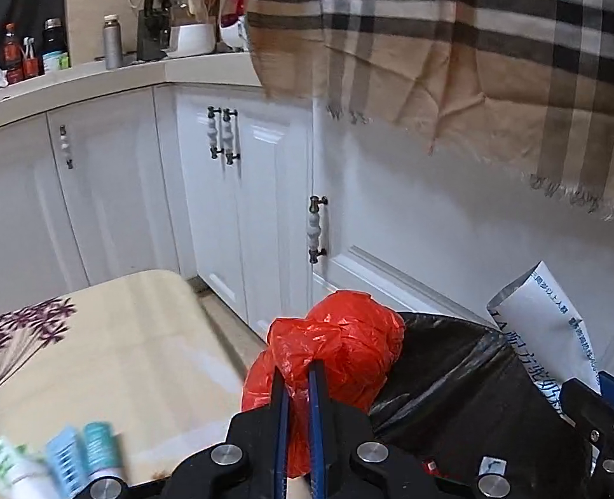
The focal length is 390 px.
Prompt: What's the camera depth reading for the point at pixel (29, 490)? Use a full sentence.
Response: Relative to the camera, the point at pixel (29, 490) sits at a depth of 4.7 in.

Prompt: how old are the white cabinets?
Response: can't tell that from a photo

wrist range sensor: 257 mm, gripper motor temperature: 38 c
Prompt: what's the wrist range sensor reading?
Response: 257 mm

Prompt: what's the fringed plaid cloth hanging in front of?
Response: it's hanging in front of the white panelled surface on the right.

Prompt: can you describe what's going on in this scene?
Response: a gripper is holding a crumpled red plastic bag near a black liner with some trash in it. there's a table with a cream-coloured top on the left, and white cabinets run along the back under a counter with bottles on it. a plaid cloth with a fringe hangs at the upper right.

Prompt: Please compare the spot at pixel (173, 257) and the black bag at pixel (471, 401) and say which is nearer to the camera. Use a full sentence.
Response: In the depth comparison of the spot at pixel (173, 257) and the black bag at pixel (471, 401), the closer one is the black bag at pixel (471, 401).

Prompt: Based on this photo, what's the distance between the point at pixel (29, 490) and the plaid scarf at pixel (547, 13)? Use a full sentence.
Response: Between the point at pixel (29, 490) and the plaid scarf at pixel (547, 13), the distance is 17.7 in.

